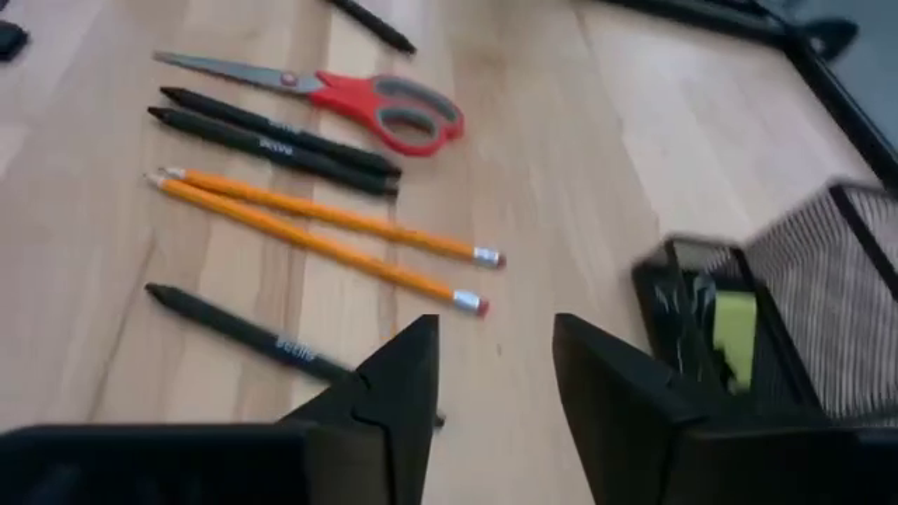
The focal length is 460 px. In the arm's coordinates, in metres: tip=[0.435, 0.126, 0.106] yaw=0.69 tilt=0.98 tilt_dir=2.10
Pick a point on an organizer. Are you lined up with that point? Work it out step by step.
Organizer: pixel (815, 267)
Where the gripper would land if lowered straight down: (413, 439)
Offset right in the picture ≈ 0.191 m
Offset up in the picture ≈ 0.079 m
Picture right, in the arm's axes = (cos(yaw), sin(yaw)) = (cos(0.69), sin(0.69)) = (0.771, 0.637)
Picture up, in the arm's axes = (-sin(yaw), cos(yaw)) = (-0.637, 0.771)
Move = offset right · picture right + offset up · picture up = 0.191 · (0.771, 0.637) + 0.079 · (-0.637, 0.771) = (0.097, 0.183) m
Target = tip + move = (0.435, 0.126) + (0.097, 0.183) = (0.532, 0.309) m
Distance to move = √(0.097² + 0.183²) = 0.207 m
Lined up (within 0.02 m)? 0.207 ≥ 0.02, so no
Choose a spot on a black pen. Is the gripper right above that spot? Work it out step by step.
Black pen: pixel (291, 156)
Where the gripper would land if lowered straight down: (413, 439)
Offset right in the picture ≈ -0.081 m
Offset up in the picture ≈ 0.144 m
Picture right, in the arm's axes = (cos(yaw), sin(yaw)) = (cos(0.69), sin(0.69)) = (0.771, 0.637)
Picture up, in the arm's axes = (-sin(yaw), cos(yaw)) = (-0.637, 0.771)
Move = offset right · picture right + offset up · picture up = -0.081 · (0.771, 0.637) + 0.144 · (-0.637, 0.771) = (-0.154, 0.059) m
Target = tip + move = (0.435, 0.126) + (-0.154, 0.059) = (0.281, 0.185) m
Distance to move = √((-0.154)² + 0.059²) = 0.165 m
Lined up (within 0.02 m)? 0.165 ≥ 0.02, so no
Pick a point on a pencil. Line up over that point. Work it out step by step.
Pencil: pixel (219, 184)
Where the gripper would land if lowered straight down: (413, 439)
Offset right in the picture ≈ -0.111 m
Offset up in the picture ≈ 0.116 m
Picture right, in the arm's axes = (cos(yaw), sin(yaw)) = (cos(0.69), sin(0.69)) = (0.771, 0.637)
Picture up, in the arm's axes = (-sin(yaw), cos(yaw)) = (-0.637, 0.771)
Move = offset right · picture right + offset up · picture up = -0.111 · (0.771, 0.637) + 0.116 · (-0.637, 0.771) = (-0.159, 0.019) m
Target = tip + move = (0.435, 0.126) + (-0.159, 0.019) = (0.276, 0.145) m
Distance to move = √((-0.159)² + 0.019²) = 0.160 m
Lined up already (within 0.02 m)? 0.160 ≥ 0.02, so no
